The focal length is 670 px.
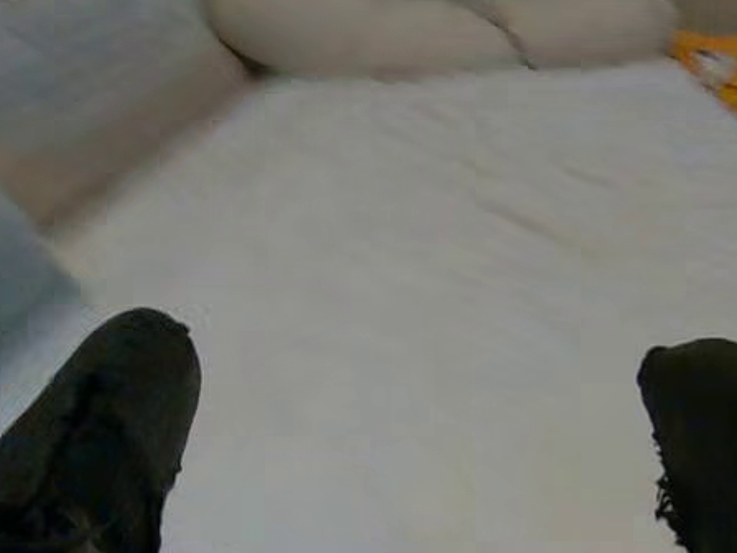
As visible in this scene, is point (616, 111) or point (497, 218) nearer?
point (497, 218)

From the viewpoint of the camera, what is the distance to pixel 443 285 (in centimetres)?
51.3

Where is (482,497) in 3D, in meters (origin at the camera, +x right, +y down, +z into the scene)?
(0.057, 0.111, 0.335)

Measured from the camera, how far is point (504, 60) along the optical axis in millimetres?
1029

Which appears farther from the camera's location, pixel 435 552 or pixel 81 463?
pixel 435 552

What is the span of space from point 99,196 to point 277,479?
1.551 feet

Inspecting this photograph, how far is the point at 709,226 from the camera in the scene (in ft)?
1.845

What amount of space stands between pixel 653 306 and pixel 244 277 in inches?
12.21

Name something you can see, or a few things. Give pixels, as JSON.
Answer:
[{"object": "cream bolster pillow", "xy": [420, 27]}]

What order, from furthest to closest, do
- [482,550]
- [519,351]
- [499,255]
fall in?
1. [499,255]
2. [519,351]
3. [482,550]

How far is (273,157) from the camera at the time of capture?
803 millimetres

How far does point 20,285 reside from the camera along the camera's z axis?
1.544ft

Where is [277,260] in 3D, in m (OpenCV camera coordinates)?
(-0.077, -0.012, 0.566)

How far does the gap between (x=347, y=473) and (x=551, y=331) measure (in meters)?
0.178

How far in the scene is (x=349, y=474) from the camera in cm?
35.5

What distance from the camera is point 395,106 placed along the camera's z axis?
90.4 centimetres

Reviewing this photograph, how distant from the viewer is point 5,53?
622mm

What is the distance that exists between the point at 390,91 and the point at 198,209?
0.393 meters
